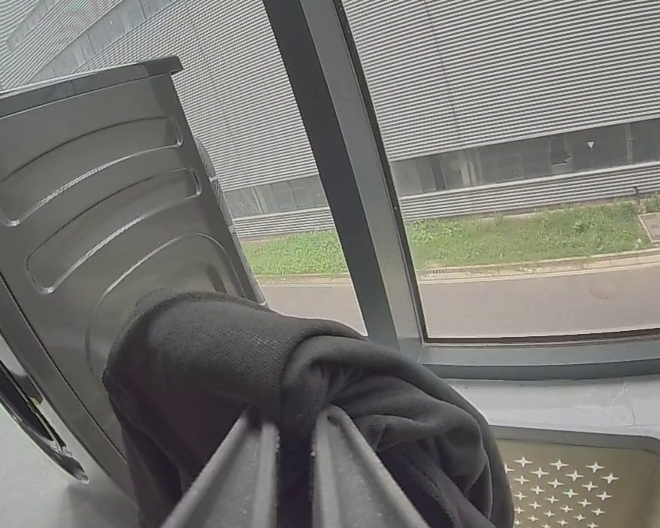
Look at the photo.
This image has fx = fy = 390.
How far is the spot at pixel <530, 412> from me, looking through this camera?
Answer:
77.6 centimeters
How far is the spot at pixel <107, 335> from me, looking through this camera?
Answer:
43.3 centimeters
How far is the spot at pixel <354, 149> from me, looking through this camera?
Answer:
65.0 centimeters
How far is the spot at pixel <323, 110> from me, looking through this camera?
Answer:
60.7 centimeters
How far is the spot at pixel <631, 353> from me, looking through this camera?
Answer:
73.4 centimeters
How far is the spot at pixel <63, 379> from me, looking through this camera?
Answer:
37.8 centimeters
